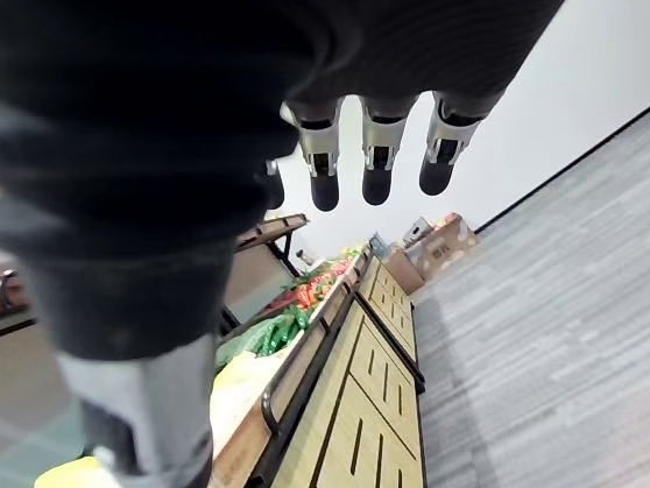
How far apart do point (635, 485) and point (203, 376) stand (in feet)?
3.243

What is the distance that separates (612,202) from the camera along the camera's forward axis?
6.004 feet

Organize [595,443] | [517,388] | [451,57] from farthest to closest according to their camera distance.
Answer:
[517,388] > [595,443] > [451,57]

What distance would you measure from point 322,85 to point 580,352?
4.293 feet

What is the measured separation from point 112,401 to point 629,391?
116.6 cm

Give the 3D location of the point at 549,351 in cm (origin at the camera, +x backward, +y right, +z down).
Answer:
(-116.6, 74.6, 35.8)

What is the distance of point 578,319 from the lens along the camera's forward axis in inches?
47.54

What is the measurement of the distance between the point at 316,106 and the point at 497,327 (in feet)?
5.231

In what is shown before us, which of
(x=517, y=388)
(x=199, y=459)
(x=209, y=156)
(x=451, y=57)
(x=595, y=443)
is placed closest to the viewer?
(x=209, y=156)

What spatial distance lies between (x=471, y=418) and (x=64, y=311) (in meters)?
1.300

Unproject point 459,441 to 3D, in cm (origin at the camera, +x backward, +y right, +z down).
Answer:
(-106.3, 41.6, 61.3)

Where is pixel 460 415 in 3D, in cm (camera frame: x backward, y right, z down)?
(-116.8, 45.9, 58.0)

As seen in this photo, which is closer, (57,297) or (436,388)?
(57,297)

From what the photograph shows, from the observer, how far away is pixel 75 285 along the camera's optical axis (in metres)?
0.060

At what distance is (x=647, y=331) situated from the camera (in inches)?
38.63

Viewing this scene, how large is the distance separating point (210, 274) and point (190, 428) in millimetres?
60

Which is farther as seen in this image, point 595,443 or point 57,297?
point 595,443

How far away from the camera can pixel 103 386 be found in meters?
0.079

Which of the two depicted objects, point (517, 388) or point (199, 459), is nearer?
point (199, 459)

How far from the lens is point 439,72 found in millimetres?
82

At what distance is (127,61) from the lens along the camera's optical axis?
0.150 feet

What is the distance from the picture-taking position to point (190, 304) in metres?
0.073

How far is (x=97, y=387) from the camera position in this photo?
7.9 cm
